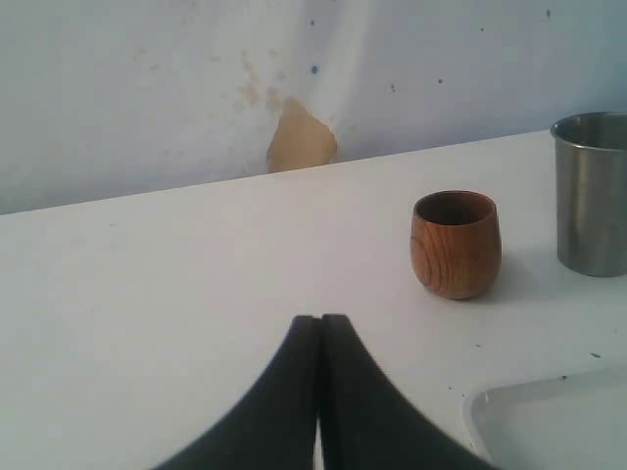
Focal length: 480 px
Range to the spot at (189, 322), in cm?
43.9 centimeters
which is deeper the spot at (216, 308) or the spot at (111, 208)
the spot at (111, 208)
Which lies at the greater depth: the spot at (590, 360) or the spot at (24, 307)?
the spot at (24, 307)
How far from the spot at (189, 322) is the spot at (216, 308), in cm?
2.7 centimeters
Say which is nearer to the lens: the spot at (332, 25) or the spot at (538, 293).
the spot at (538, 293)
